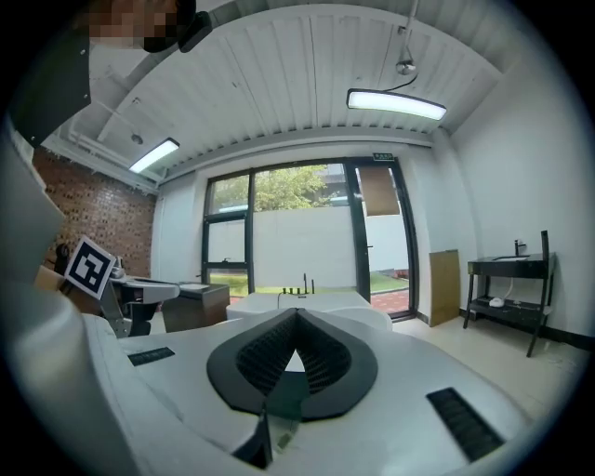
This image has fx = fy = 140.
Find the distance between the surface at [318, 289] and the camera. A rough figure will do.
Roughly 3.3 m.
the depth at the surface at [242, 249]? A rough figure will do.
Roughly 3.7 m.
How far does the surface at [240, 303] sit from the surface at [365, 150]? A rough figure will do.
Roughly 4.7 m.
Measure the straight-line distance from the surface at [242, 249] to the surface at [339, 189]. A rough figure will do.
Roughly 3.1 m.
